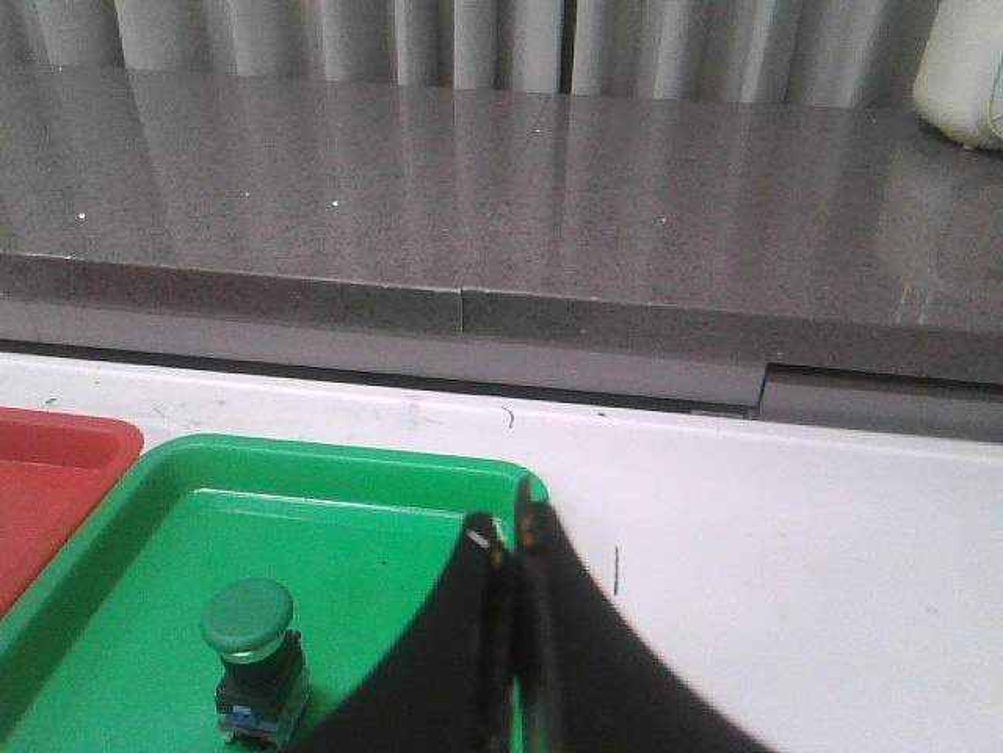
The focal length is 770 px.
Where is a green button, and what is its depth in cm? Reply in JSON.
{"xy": [248, 615], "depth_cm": 32.4}
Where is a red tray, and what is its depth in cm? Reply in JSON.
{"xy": [60, 461], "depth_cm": 52.1}
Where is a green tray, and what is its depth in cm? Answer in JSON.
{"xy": [110, 667], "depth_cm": 38.8}
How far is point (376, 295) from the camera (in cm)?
56.5
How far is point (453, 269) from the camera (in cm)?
58.2
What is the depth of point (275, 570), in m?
0.45
